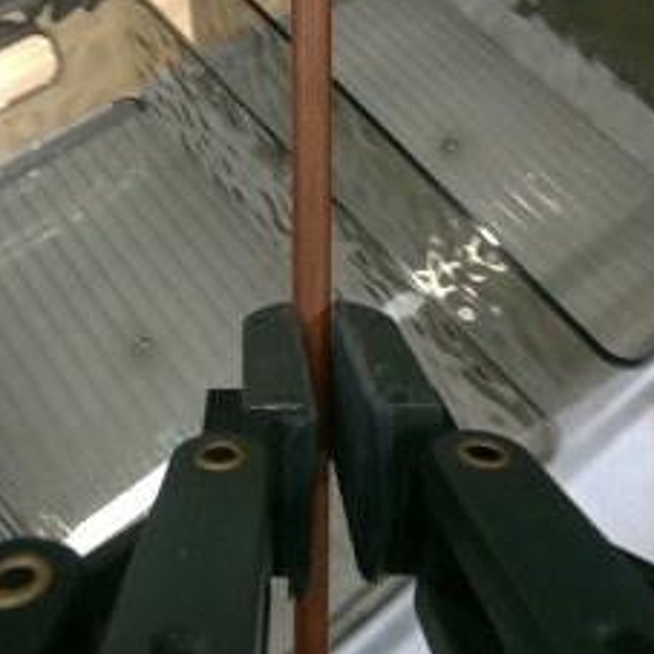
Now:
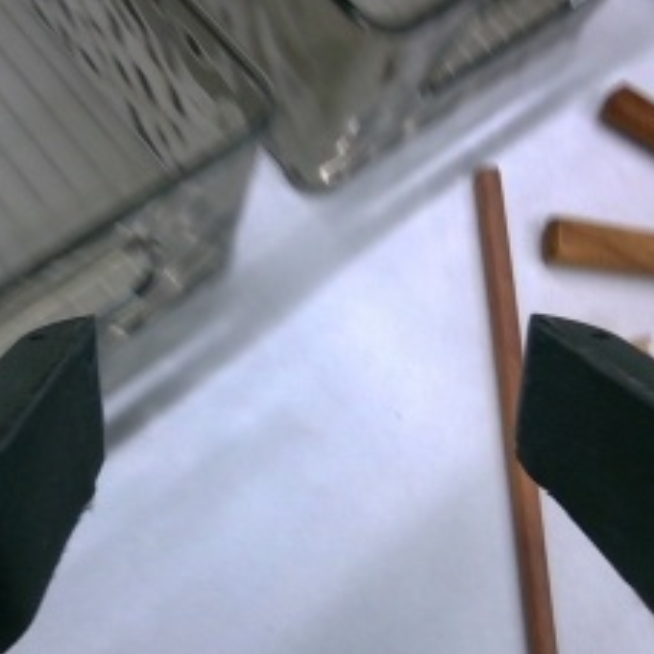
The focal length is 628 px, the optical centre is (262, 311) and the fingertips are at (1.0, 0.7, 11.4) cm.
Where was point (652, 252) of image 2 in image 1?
out of view
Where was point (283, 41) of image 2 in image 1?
[525, 340]
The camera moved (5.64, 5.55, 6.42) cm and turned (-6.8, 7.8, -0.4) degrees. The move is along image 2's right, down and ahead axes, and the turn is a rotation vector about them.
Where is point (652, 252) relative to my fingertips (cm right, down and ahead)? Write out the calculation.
Match in image 1: out of view, so can't triangulate
Depth by eye ~ 20.9 cm
Right of the camera = (x - centre x) * depth / focal length = (652 - 262) * 20.9 / 628 = 13.0 cm
Down from the camera = (y - centre y) * depth / focal length = (252 - 311) * 20.9 / 628 = -2.0 cm
From the fingertips = (right, down, depth) - fingertips = (13.0, -2.0, 20.9) - (1.0, 0.7, 11.4) = (12.0, -2.7, 9.5) cm
Would the fingertips close on that exact spot? no
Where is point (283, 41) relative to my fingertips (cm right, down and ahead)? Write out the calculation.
Match in image 1: (525, 340)
Lens distortion: small
With the camera's turn undone = (525, 340) rotated by (6.8, -7.8, 0.4) degrees = (430, 267)
Parallax in y = 267 - 41 = 226 px
Pixels from centre = 267 - 311 = -44 px
Depth = (focal length * move down - pixels from centre * move ahead) / parallax = (628 * 5.55 - (-44) * 6.42) / 226 = (3485.4 - (-282.48)) / 226 = 3767.88 / 226 = 16.7 cm
Right of the camera = (x - centre x) * depth / focal length = (283 - 262) * 16.7 / 628 = 0.6 cm
Down from the camera = (y - centre y) * depth / focal length = (41 - 311) * 16.7 / 628 = -7.2 cm
From the fingertips = (right, down, depth) - fingertips = (0.6, -7.2, 16.7) - (1.0, 0.7, 11.4) = (-0.4, -7.9, 5.3) cm
Would the fingertips close on that exact spot? no
